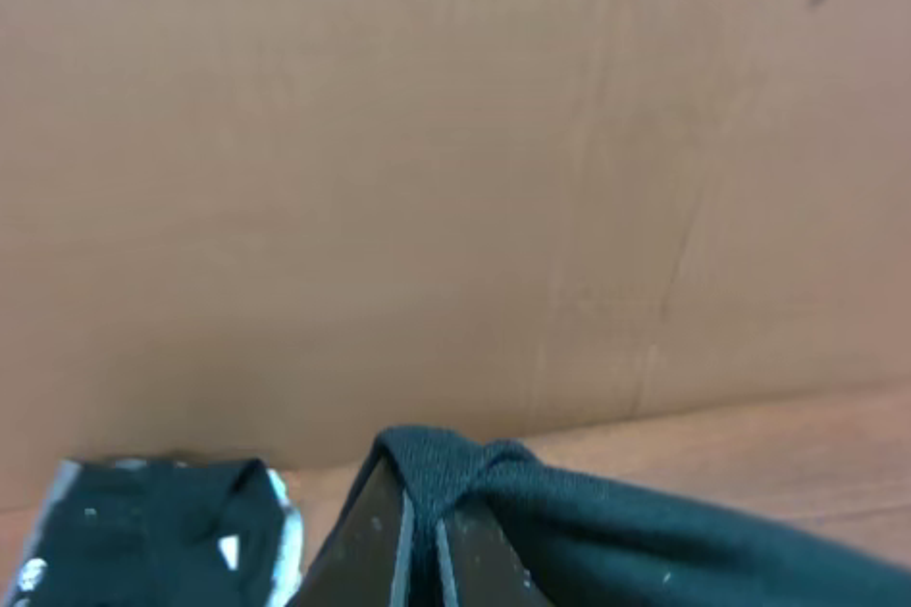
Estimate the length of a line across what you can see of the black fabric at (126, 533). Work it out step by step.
Real size: about 21.0 cm
Opposite edges: (43, 533), (280, 533)
Apparent size = 280 - 43 = 237 px
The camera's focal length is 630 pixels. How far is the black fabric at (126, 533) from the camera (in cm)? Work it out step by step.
Depth = focal length * real size / apparent size = 630 * 21.0 / 237 = 55.8 cm
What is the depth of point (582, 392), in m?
0.760
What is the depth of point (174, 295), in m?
0.556
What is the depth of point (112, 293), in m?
0.543
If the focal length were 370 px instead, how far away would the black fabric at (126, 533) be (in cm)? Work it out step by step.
Depth = focal length * real size / apparent size = 370 * 21.0 / 237 = 32.8 cm
